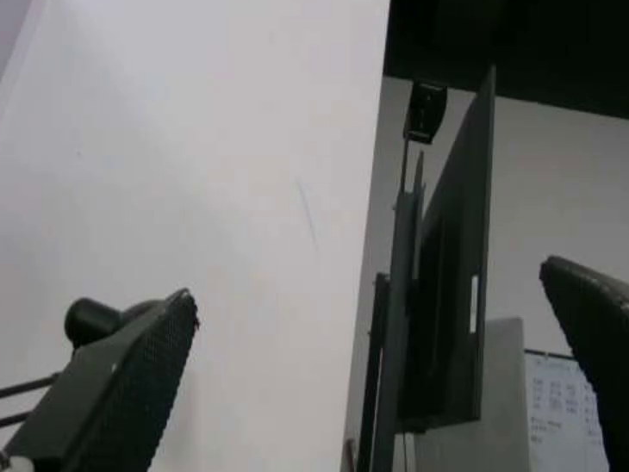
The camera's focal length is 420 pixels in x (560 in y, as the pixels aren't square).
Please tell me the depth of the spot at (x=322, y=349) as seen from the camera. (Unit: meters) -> About 0.727 m.
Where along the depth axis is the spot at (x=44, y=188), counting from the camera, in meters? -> About 0.791 m.
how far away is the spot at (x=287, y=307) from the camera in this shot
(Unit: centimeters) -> About 75.4 cm.
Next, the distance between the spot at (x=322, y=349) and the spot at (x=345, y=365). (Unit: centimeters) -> About 4.4 cm.
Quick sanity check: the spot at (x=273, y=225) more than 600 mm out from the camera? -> Yes.
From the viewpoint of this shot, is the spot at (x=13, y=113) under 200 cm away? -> Yes.
